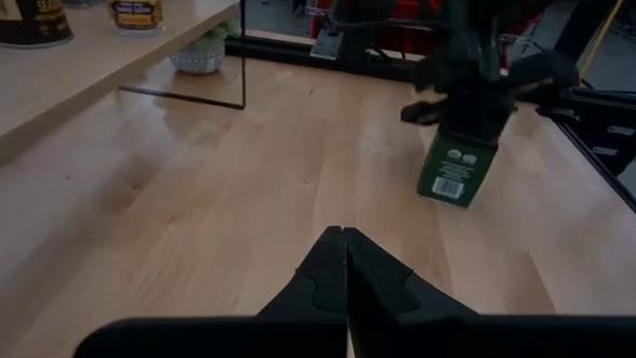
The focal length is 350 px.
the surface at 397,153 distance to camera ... 463 millimetres
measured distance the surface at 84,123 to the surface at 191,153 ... 152 millimetres
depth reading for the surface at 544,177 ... 458 millimetres
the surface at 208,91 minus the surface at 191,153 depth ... 131 millimetres
